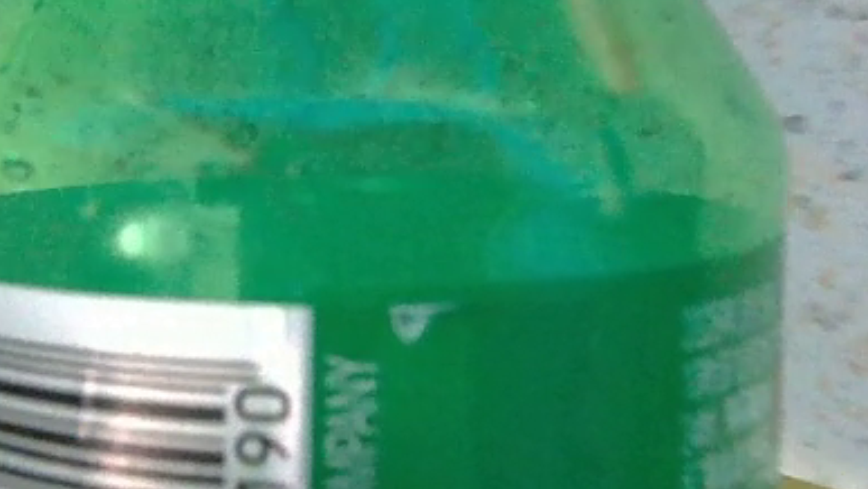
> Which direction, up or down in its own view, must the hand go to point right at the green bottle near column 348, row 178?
up
